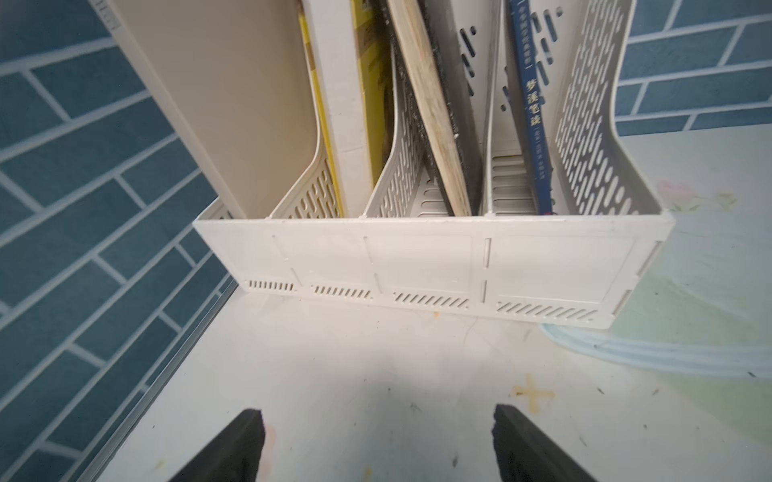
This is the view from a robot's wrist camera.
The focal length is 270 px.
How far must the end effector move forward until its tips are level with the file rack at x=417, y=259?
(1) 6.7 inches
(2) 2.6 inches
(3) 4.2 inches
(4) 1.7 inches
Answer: (3)
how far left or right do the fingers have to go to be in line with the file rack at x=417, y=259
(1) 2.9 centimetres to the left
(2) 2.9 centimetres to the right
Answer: (2)
